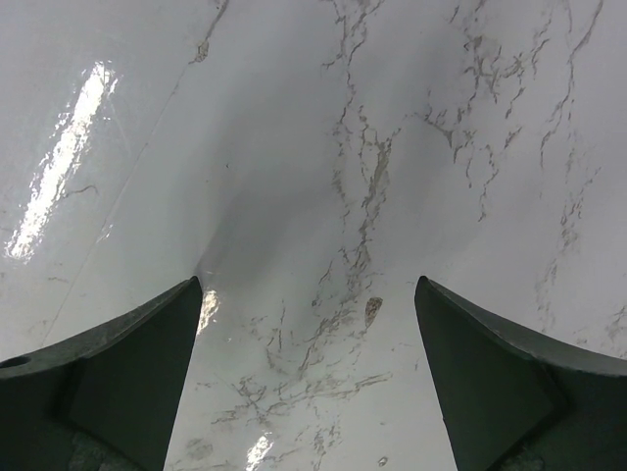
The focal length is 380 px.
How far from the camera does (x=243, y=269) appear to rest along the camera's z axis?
15.4 centimetres

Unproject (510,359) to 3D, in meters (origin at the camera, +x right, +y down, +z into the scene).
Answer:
(0.042, 0.026, 0.080)

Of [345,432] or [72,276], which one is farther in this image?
[345,432]

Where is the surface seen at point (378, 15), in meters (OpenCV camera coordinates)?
(0.023, -0.076, 0.131)

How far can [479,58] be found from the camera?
0.466ft

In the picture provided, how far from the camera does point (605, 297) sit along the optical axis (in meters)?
0.192

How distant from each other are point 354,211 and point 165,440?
0.334ft

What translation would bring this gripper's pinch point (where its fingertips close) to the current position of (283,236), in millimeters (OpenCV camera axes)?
(-9, -21, 4)

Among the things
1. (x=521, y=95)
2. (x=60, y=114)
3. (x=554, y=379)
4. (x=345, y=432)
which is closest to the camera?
(x=554, y=379)

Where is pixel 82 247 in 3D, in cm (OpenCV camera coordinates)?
(-8.5, 0.4, 14.1)

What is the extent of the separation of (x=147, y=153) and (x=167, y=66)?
30 millimetres

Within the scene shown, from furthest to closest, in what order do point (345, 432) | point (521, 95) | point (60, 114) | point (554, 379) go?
point (345, 432), point (521, 95), point (60, 114), point (554, 379)

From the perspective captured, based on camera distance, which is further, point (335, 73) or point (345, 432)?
point (345, 432)

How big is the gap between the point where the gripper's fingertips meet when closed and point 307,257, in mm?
15

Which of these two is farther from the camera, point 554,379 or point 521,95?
point 521,95

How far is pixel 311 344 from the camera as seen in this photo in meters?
0.172

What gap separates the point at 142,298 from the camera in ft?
0.497

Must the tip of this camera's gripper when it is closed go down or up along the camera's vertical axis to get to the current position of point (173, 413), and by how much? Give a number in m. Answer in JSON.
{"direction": "down", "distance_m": 0.035}

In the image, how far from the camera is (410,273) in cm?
16.8

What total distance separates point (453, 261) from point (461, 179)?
1.45 inches

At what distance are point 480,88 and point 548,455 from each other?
12.5 centimetres

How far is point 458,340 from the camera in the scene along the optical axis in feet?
0.352

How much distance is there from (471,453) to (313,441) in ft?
0.362

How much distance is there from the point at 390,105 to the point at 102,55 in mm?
99

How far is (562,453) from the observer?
6.6 cm

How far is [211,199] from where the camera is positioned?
143 mm

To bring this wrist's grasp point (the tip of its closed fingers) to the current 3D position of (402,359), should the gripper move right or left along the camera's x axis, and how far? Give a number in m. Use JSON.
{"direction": "right", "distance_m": 0.045}
